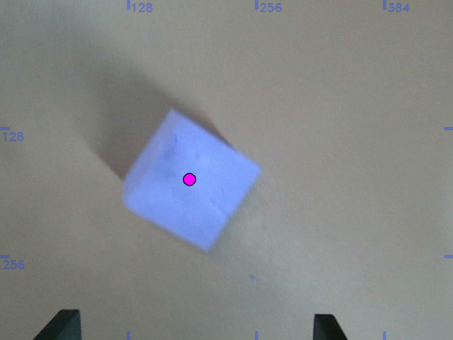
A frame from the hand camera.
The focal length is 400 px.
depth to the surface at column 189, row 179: 231 millimeters
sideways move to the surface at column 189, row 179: 9 millimeters left
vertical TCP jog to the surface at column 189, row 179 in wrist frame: 59 millimeters up
